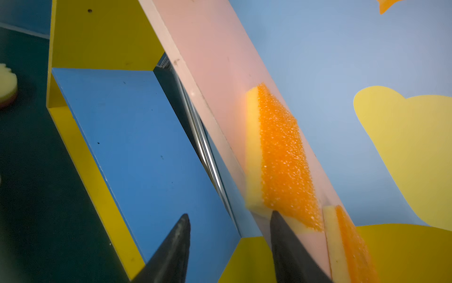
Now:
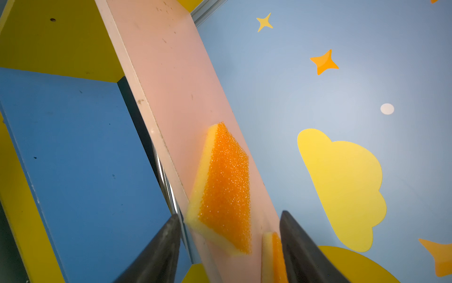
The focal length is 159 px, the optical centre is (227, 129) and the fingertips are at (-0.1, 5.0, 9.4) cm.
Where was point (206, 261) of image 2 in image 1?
[268, 236]
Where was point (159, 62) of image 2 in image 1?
[190, 22]
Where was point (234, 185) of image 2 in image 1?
[291, 155]
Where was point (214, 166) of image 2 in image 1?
[266, 137]
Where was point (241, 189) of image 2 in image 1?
[299, 159]
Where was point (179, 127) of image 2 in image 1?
[220, 89]
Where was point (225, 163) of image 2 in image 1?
[277, 131]
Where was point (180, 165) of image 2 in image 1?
[226, 128]
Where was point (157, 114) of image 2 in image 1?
[195, 74]
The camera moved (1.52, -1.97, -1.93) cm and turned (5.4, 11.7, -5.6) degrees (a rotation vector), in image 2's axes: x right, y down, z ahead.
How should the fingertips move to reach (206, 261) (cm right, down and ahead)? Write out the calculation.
Match in image 1: (268, 236)
Lens distortion: small
Without the rotation = (268, 236) rotated by (-5.4, -11.7, 5.6) degrees = (225, 258)
Shift in x = 225 − 206 = 19 px
Pixels from centre = 225 − 227 = -2 px
Depth = (focal length × move right − pixels from centre × move ahead) / shift = (159 × 1.52 − (-2) × (-1.93)) / 19 = (241.68 − 3.86) / 19 = 237.82 / 19 = 12.5 cm
Right of the camera ≈ -1.7 cm
Down from the camera ≈ 9.8 cm
Offset = (right, down, depth) − fingertips = (-1.7, 9.8, 12.5) − (-0.1, 5.0, 9.4) = (-1.6, 4.8, 3.1) cm
Would the fingertips close on that exact spot? no
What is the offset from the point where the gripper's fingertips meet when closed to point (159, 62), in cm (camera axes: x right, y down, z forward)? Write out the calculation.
Match in image 1: (190, 22)
Lens distortion: small
Without the rotation = (190, 22) rotated by (-5.4, -11.7, 5.6) degrees = (167, 32)
Shift in y = 32 − 62 = -30 px
Pixels from centre = 32 − 129 = -97 px
Depth = (focal length × move down − pixels from centre × move ahead) / shift = (159 × (-1.97) − (-97) × (-1.93)) / (-30) = (-313.23 − 187.21) / (-30) = -500.44 / (-30) = 16.7 cm
Right of the camera ≈ -7.1 cm
Down from the camera ≈ -6.5 cm
Offset = (right, down, depth) − fingertips = (-7.1, -6.5, 16.7) − (-0.1, 5.0, 9.4) = (-7.0, -11.5, 7.3) cm
Would the fingertips close on that exact spot? no
